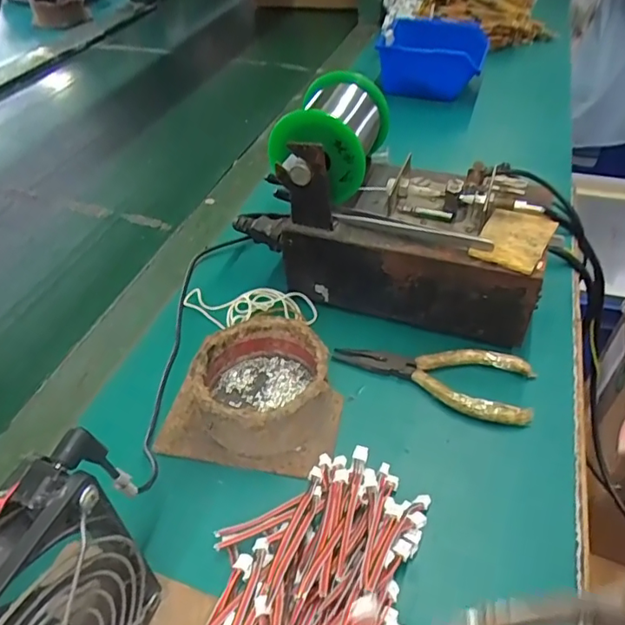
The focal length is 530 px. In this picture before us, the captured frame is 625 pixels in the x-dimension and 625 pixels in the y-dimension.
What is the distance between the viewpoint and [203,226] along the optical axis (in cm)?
50.5

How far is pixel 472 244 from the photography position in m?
0.346

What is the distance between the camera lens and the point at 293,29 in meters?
0.989

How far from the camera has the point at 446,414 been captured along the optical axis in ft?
1.125

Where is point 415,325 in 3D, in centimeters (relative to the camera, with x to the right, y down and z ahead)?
(7.7, 1.0, 39.7)

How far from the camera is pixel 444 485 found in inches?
12.21

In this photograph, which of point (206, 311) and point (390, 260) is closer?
point (390, 260)

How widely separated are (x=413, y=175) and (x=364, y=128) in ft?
0.176

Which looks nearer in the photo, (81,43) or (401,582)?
(401,582)

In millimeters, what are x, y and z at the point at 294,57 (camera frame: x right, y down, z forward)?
(-35, -497, 1038)

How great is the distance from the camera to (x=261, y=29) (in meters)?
1.047

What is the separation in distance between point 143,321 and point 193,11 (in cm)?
105.8

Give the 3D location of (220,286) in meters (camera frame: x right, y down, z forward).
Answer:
(-0.079, -0.022, 0.456)

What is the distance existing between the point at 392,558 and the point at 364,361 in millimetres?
139

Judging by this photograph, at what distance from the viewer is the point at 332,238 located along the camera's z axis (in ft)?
1.214

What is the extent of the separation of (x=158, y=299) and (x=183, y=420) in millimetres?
118

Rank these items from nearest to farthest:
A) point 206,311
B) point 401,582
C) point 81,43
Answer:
point 401,582
point 206,311
point 81,43

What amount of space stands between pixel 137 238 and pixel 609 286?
99.4 centimetres

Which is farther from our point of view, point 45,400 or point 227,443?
point 45,400

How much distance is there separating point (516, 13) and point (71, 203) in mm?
757

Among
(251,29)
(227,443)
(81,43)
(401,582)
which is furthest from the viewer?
(251,29)

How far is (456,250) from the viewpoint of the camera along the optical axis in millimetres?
354

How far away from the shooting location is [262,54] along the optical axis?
43.11 inches
